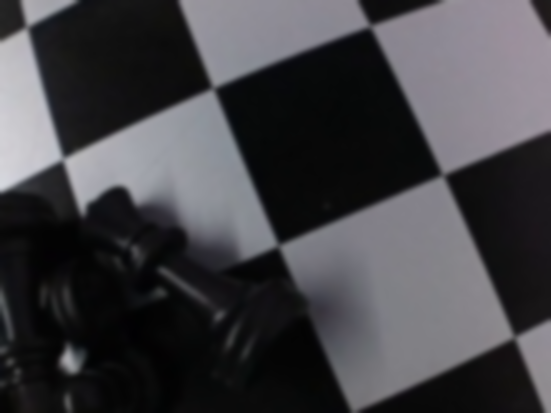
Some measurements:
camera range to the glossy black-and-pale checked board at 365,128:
4 inches.
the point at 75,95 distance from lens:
4 inches.
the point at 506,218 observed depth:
4 inches.
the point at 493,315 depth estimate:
4 inches.
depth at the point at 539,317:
4 inches.
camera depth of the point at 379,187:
4 inches.
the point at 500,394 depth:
4 inches.
